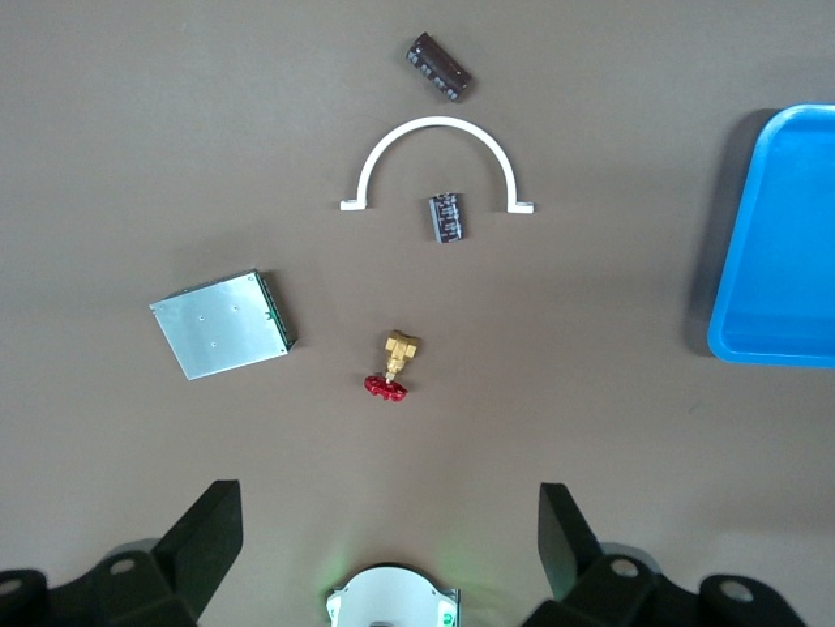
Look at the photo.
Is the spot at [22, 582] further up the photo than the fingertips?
No.
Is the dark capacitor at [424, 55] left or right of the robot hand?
Going by the photo, right.
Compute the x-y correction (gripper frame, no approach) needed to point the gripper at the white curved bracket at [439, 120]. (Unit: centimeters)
Move 2.7 centimeters right and 22.5 centimeters up.
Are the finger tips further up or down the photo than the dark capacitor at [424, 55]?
In the photo, the finger tips appear further down.
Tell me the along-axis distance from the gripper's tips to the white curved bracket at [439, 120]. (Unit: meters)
0.346 meters in the pointing direction.
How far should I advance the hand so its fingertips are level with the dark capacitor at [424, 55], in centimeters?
Roughly 32.9 centimeters ahead of the tips.
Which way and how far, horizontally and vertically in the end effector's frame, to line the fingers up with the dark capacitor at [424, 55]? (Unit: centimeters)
You'd move 1.3 centimeters right and 27.9 centimeters up.
